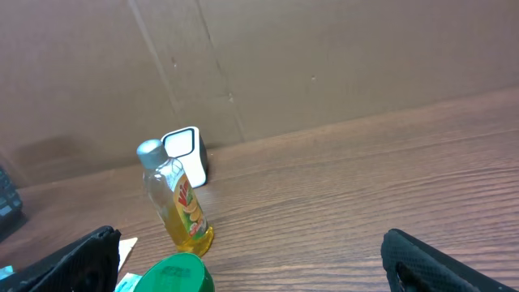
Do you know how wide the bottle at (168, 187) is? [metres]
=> The bottle at (168, 187) is approximately 0.049 m in width.
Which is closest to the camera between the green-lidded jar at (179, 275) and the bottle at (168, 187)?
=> Between the green-lidded jar at (179, 275) and the bottle at (168, 187), the one that comes first in depth is the green-lidded jar.
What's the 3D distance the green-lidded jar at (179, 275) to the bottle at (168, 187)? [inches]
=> Measured in 3D, the distance from the green-lidded jar at (179, 275) to the bottle at (168, 187) is 4.5 in.
